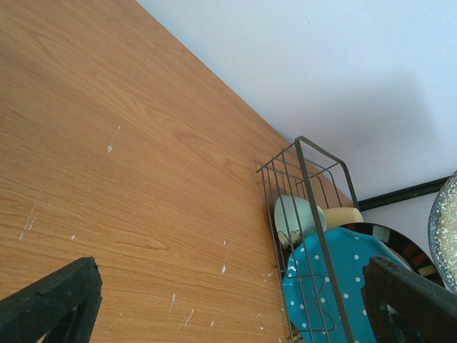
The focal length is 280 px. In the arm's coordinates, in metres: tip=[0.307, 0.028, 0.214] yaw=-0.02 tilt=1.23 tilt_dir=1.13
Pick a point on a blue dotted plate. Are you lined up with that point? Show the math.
Blue dotted plate: pixel (351, 249)
Where the gripper would land if lowered straight down: (24, 321)
Error right in the picture ≈ 0.381 m
Error up in the picture ≈ 0.124 m
Picture right, in the arm's axes = (cos(yaw), sin(yaw)) = (cos(-0.02), sin(-0.02)) = (1.000, -0.020)
Picture up, in the arm's axes = (-sin(yaw), cos(yaw)) = (0.020, 1.000)
Move = error right * picture right + error up * picture up = 0.381 * (1.000, -0.020) + 0.124 * (0.020, 1.000) = (0.383, 0.116) m
Goal = tip + move = (0.307, 0.028) + (0.383, 0.116) = (0.690, 0.144) m
Length of the move = sqrt(0.383^2 + 0.116^2) = 0.400 m
Lined up (within 0.02 m)? 0.400 >= 0.02, so no
